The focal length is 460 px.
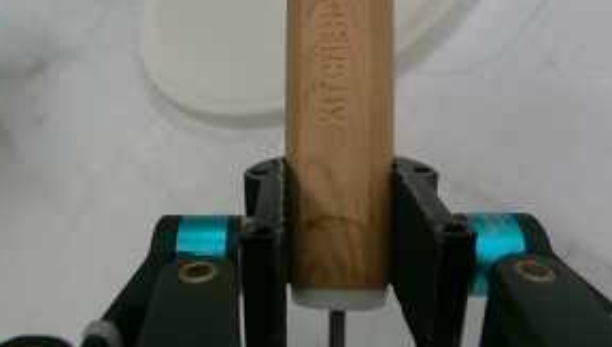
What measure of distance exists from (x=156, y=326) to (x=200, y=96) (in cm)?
17.9

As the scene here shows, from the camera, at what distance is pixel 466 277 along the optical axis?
71mm

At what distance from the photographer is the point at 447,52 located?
0.609 feet

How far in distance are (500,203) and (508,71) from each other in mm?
51

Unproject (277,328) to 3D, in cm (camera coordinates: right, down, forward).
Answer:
(-0.5, 2.5, 7.4)

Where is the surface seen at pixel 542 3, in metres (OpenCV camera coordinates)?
(0.089, -0.064, 0.176)

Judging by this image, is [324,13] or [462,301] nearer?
[462,301]

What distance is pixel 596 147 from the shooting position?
0.482ft

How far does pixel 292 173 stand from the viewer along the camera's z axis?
3.71 inches

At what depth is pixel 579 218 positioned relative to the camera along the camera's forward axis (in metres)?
0.141

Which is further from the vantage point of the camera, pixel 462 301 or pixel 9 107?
pixel 9 107

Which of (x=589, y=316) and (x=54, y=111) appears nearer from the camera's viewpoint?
(x=589, y=316)

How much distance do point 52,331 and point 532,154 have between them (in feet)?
0.729

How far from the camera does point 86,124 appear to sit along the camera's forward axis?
0.275 metres

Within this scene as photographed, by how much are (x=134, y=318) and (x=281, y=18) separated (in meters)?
0.180

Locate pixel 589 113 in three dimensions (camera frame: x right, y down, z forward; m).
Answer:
(0.091, -0.019, 0.152)

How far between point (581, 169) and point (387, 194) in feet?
0.287

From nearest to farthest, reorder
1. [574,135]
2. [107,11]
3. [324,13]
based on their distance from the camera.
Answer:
[324,13] → [574,135] → [107,11]

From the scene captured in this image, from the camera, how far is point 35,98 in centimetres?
31.6

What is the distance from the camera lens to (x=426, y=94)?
0.596 ft

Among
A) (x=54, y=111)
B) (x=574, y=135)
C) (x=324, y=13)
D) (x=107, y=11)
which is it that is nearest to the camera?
(x=324, y=13)

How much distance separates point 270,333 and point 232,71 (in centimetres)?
16.7

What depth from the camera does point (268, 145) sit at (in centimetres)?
20.6
